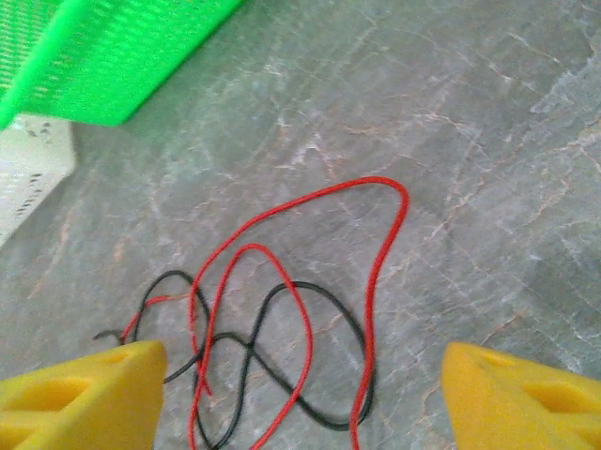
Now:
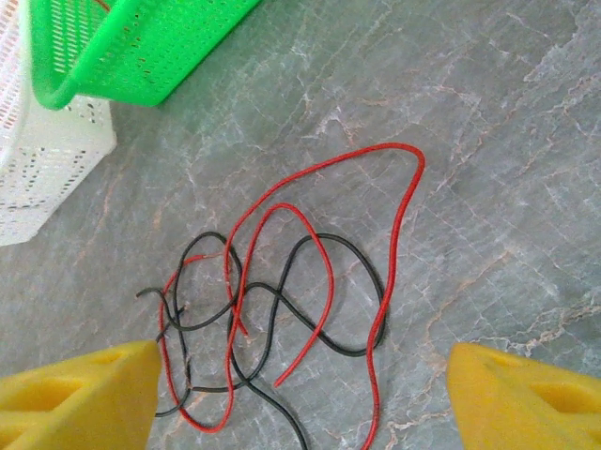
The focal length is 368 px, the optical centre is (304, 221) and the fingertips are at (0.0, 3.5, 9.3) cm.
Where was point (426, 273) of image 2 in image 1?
[420, 335]
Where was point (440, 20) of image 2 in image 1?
[432, 39]
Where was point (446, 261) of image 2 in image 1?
[444, 321]
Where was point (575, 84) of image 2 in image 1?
[593, 118]
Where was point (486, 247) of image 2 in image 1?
[492, 307]
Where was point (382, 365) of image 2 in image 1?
[371, 442]
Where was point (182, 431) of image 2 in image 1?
out of view
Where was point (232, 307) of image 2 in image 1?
[198, 361]
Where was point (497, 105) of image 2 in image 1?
[500, 139]
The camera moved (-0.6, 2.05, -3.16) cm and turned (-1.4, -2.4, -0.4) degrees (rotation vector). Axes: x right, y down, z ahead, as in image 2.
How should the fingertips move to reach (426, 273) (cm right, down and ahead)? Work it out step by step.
In image 1: (420, 335)
Lens distortion: small
Without the rotation = (420, 335) rotated by (1.4, 2.4, 0.4) degrees = (435, 328)
Shift in y = 328 − 273 = 55 px
Pixels from centre = 328 − 221 = 107 px
Depth = (focal length × move down − pixels from centre × move ahead) ÷ shift = (368 × 2.05 − 107 × (-3.16)) ÷ 55 = (754.4 − (-338.12)) ÷ 55 = 1092.52 ÷ 55 = 19.9 cm
Right of the camera = (x − centre x) × depth ÷ focal length = (426 − 304) × 19.9 ÷ 368 = 6.6 cm
Down from the camera = (y − centre y) × depth ÷ focal length = (273 − 221) × 19.9 ÷ 368 = 2.8 cm
Offset = (right, down, depth) − fingertips = (6.6, 2.8, 19.9) − (0.0, 3.5, 9.3) = (6.6, -0.7, 10.6) cm
Would the fingertips close on that exact spot? no
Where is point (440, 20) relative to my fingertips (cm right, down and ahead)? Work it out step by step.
In image 1: (432, 39)
Lens distortion: small, but the point shifts too little to triangulate reliably
Depth by eye ≈ 21.3 cm
Right of the camera ≈ 8.0 cm
Down from the camera ≈ -11.8 cm
Offset = (right, down, depth) − fingertips = (8.0, -11.8, 21.3) − (0.0, 3.5, 9.3) = (8.0, -15.3, 12.0) cm
Would the fingertips close on that exact spot? no
